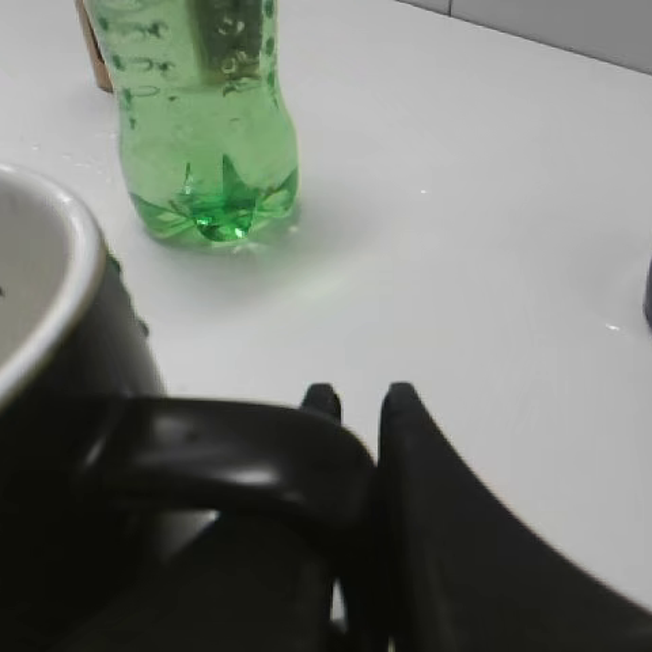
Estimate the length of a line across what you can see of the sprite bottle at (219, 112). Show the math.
Physical size ≈ 5.1 cm
Edges: (121, 127), (282, 103)
Apparent size = √((282 - 121)² + (127 - 103)²) = 163 px
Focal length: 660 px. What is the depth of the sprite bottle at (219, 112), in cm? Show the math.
Distance from the camera = focal length × physical size / apparent size = 660 × 5.1 / 163 = 20.7 cm
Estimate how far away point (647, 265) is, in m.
0.218
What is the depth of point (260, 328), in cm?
19.8
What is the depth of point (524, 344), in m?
0.190
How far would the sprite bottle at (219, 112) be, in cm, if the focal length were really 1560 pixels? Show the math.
Distance from the camera = focal length × physical size / apparent size = 1560 × 5.1 / 163 = 48.8 cm
